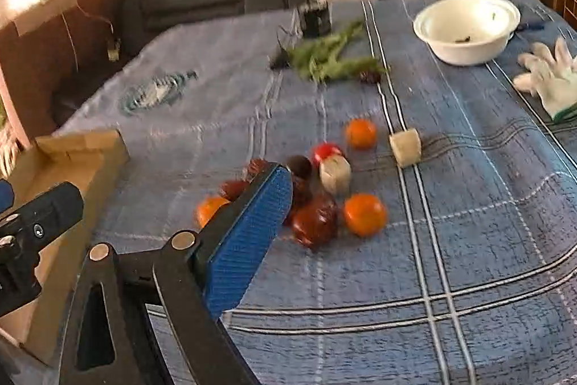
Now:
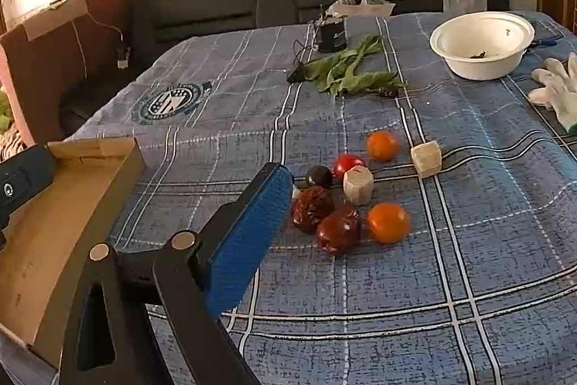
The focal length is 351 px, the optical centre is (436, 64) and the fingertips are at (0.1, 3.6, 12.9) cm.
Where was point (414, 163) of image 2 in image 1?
[394, 152]
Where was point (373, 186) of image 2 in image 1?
[350, 176]
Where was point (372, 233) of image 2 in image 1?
[348, 225]
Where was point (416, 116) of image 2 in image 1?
[397, 102]
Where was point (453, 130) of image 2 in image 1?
[434, 117]
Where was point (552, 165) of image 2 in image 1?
[535, 154]
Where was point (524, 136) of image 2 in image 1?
[508, 123]
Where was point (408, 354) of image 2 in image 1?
[382, 350]
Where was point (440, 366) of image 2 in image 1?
[414, 364]
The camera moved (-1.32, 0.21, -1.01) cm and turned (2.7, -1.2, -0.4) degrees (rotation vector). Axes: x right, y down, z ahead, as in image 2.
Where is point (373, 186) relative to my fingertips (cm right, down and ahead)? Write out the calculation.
Same point in image 1: (350, 176)
Lens distortion: too large to triangulate
Depth ≈ 28.6 cm
Right of the camera ≈ -5.4 cm
Down from the camera ≈ 10.4 cm
From the fingertips = (right, down, depth) − fingertips = (-5.4, 10.4, 28.6) − (0.1, 3.6, 12.9) = (-5.5, 6.8, 15.7) cm
Between the fingers? no
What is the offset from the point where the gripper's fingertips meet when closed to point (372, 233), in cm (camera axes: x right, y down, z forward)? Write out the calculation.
Same point in image 1: (348, 225)
Lens distortion: too large to triangulate
Depth ≈ 24.1 cm
Right of the camera ≈ -4.8 cm
Down from the camera ≈ 12.8 cm
From the fingertips = (right, down, depth) − fingertips = (-4.8, 12.8, 24.1) − (0.1, 3.6, 12.9) = (-4.9, 9.2, 11.2) cm
Between the fingers? no
